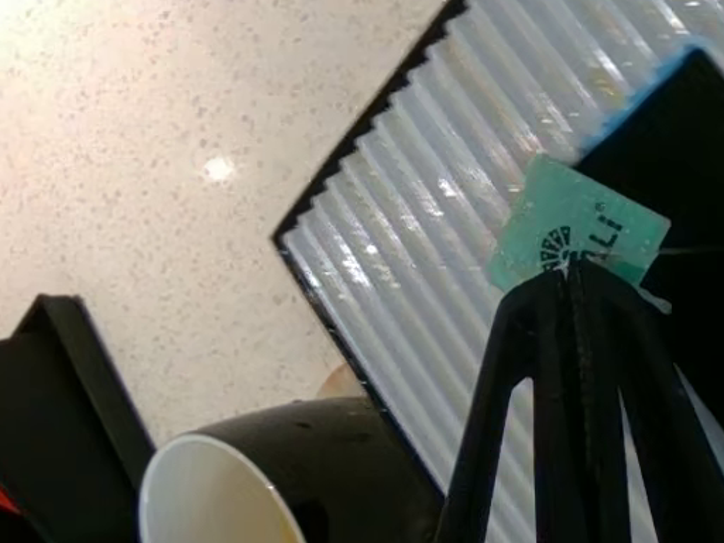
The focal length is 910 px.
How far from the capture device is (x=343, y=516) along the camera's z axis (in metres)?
0.280

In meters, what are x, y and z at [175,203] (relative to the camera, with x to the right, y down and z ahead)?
(-0.085, -0.031, 0.448)

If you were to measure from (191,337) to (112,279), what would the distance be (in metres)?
0.065

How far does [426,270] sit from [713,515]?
0.071 meters

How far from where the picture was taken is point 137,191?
1.526 ft

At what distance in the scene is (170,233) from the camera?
0.454 metres

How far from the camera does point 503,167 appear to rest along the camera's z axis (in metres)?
0.131

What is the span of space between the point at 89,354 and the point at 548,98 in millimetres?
417

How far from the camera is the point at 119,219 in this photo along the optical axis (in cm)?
48.0

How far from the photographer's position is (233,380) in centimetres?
44.1

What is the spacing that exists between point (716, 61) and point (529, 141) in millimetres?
29

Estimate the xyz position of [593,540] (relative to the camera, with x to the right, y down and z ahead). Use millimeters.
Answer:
(22, 25, 82)

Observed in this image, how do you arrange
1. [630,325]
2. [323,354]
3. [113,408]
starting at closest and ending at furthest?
[630,325], [323,354], [113,408]

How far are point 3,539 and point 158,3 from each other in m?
0.294

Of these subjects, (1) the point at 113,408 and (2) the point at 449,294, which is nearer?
(2) the point at 449,294

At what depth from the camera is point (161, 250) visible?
461 mm

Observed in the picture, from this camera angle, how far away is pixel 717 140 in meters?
0.110

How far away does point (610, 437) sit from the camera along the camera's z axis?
3.65 inches

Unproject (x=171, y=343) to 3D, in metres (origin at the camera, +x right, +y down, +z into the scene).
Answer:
(-0.092, 0.037, 0.469)

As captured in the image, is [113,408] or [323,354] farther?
[113,408]

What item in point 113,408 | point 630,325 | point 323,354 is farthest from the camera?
point 113,408

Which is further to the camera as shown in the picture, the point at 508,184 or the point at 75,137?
the point at 75,137
